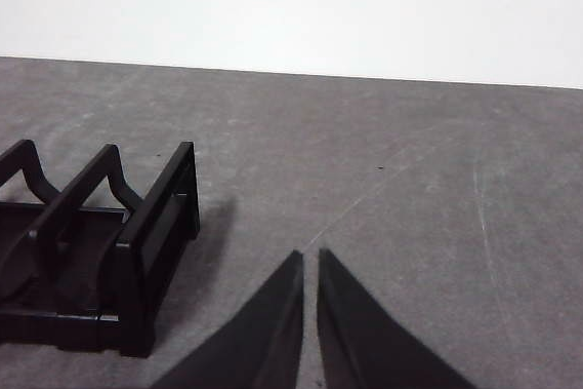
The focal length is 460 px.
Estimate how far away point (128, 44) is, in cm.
71.9
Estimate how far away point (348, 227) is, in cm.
37.8
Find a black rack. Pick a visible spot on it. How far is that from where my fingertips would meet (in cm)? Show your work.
Where the fingertips would meet: at (313, 265), depth ≈ 12.3 cm
Black rack: at (60, 278), depth ≈ 25.5 cm
Forward = object depth - fingertip depth = 25.5 - 12.3 = 13.2 cm
Right of the fingertips ≈ -13.7 cm
Down from the fingertips ≈ 3.8 cm
Distance = sqrt(forward^2 + right^2 + down^2) = sqrt(13.2^2 + (-13.7)^2 + 3.8^2) = 19.4 cm
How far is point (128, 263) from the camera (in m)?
0.23
